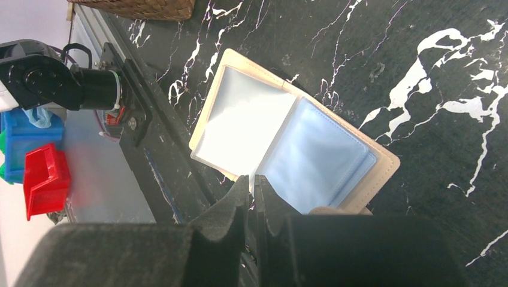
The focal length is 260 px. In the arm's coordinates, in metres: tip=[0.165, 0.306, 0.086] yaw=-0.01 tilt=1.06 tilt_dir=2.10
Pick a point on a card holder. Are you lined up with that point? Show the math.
Card holder: at (318, 161)
Going straight down, the gripper lands at: (300, 167)
Offset right in the image ≈ 0.016 m
Offset up in the image ≈ 0.005 m
Image right, in the arm's axes = (cos(yaw), sin(yaw)) = (cos(-0.01), sin(-0.01)) = (1.000, -0.010)
Image up, in the arm's axes = (-sin(yaw), cos(yaw)) = (0.010, 1.000)
Move = offset right · image right + offset up · image up = 0.016 · (1.000, -0.010) + 0.005 · (0.010, 1.000) = (0.016, 0.005) m
Target = tip + move = (0.165, 0.306) + (0.016, 0.005) = (0.181, 0.311) m
Length of the move = √(0.016² + 0.005²) = 0.017 m
Lined up (within 0.02 m)? 0.017 < 0.02, so yes
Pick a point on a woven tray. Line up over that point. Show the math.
Woven tray: at (174, 13)
Going straight down, the gripper lands at: (300, 167)
Offset right in the image ≈ -0.149 m
Offset up in the image ≈ 0.160 m
Image right, in the arm's axes = (cos(yaw), sin(yaw)) = (cos(-0.01), sin(-0.01)) = (1.000, -0.010)
Image up, in the arm's axes = (-sin(yaw), cos(yaw)) = (0.010, 1.000)
Move = offset right · image right + offset up · image up = -0.149 · (1.000, -0.010) + 0.160 · (0.010, 1.000) = (-0.147, 0.161) m
Target = tip + move = (0.165, 0.306) + (-0.147, 0.161) = (0.018, 0.467) m
Length of the move = √((-0.147)² + 0.161²) = 0.218 m
Lined up to begin with (within 0.02 m)? 0.218 ≥ 0.02, so no
